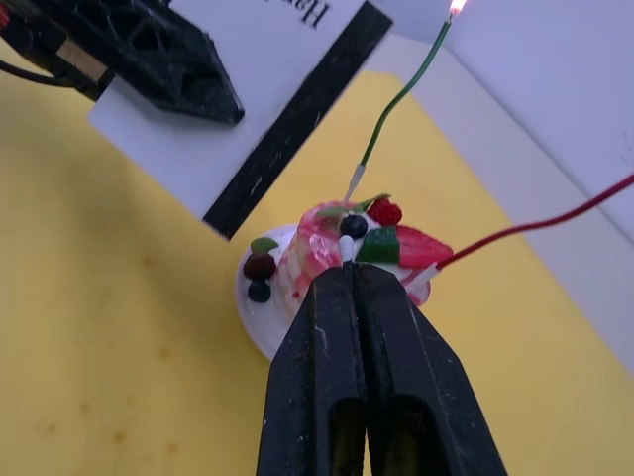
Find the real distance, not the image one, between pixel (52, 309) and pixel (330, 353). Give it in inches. roughly 7.7 inches
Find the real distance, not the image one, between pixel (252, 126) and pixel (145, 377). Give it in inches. roughly 5.8 inches
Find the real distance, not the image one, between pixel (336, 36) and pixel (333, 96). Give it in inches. roughly 0.8 inches
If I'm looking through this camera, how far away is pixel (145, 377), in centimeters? roughly 20.0 centimeters
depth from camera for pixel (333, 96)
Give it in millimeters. roughly 122 millimeters
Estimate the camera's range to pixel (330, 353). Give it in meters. roughly 0.063 meters
